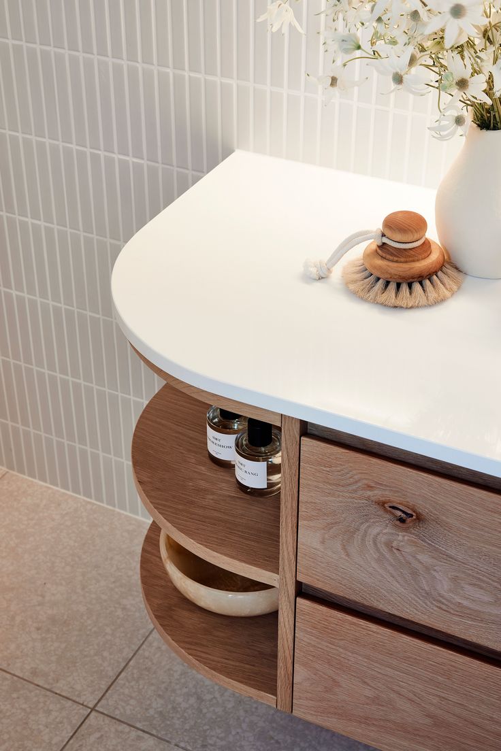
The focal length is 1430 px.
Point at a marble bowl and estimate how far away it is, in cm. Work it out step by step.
Pixel: (216, 583)
Edge pixels: (160, 554), (271, 612)
Size in pixels = sqrt((271 - 160)^2 + (612 - 554)^2) = 125 px
True size: about 14.9 cm
Depth = focal length * true size / size in pixels = 1430 * 14.9 / 125 = 170.5 cm
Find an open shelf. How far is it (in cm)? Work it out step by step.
Pixel: (201, 491)
Edge pixels: (143, 411), (275, 586)
Size in pixels = sqrt((275 - 143)^2 + (586 - 411)^2) = 219 px
True size: about 24.1 cm
Depth = focal length * true size / size in pixels = 1430 * 24.1 / 219 = 157.4 cm
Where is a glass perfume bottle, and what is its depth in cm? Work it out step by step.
Pixel: (259, 459)
Edge pixels: (259, 420), (259, 495)
Size in pixels = 495 - 420 = 75 px
True size: about 8.2 cm
Depth = focal length * true size / size in pixels = 1430 * 8.2 / 75 = 156.3 cm
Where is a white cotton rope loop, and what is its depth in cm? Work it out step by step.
Pixel: (346, 245)
Edge pixels: (304, 268), (425, 237)
Size in pixels = sqrt((425 - 304)^2 + (268 - 237)^2) = 125 px
True size: about 12.9 cm
Depth = focal length * true size / size in pixels = 1430 * 12.9 / 125 = 147.6 cm
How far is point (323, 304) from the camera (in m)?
1.459
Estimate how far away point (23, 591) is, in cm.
212.8
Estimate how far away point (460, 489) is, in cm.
129.6
